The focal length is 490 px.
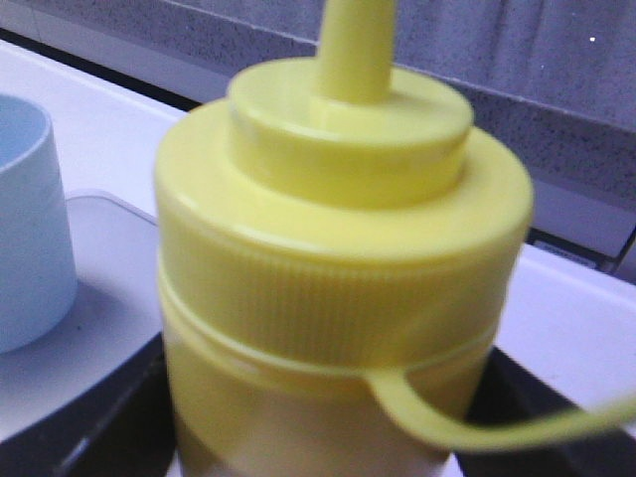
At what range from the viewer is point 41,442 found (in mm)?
64

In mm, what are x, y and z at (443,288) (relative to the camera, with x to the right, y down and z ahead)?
(17, 8, 64)

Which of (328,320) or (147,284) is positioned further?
(147,284)

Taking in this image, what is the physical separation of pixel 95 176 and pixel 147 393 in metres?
0.316

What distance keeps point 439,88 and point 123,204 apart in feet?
0.781

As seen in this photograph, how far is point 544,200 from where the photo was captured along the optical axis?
31.8 centimetres

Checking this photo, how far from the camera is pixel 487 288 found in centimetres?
7.1

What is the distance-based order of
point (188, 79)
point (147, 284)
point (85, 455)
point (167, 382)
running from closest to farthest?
point (85, 455)
point (167, 382)
point (147, 284)
point (188, 79)

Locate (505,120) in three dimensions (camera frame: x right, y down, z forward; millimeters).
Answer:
(113, -63, 292)

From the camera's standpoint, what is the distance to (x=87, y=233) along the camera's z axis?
258 millimetres

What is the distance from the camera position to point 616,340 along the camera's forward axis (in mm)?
270

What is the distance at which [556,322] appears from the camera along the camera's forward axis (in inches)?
10.93

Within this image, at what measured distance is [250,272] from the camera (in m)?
0.063

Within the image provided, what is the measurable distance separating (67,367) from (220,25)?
27.7 cm

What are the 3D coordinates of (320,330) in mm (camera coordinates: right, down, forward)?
(1, 14, 64)

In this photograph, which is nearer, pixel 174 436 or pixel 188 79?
pixel 174 436

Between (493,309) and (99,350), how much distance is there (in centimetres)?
17.4

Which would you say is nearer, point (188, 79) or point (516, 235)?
point (516, 235)

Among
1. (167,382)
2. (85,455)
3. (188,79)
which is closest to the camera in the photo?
(85,455)

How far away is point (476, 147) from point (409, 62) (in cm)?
25.4

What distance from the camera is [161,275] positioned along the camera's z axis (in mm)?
79

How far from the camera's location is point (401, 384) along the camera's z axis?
0.070m

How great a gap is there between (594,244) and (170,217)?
0.319 m
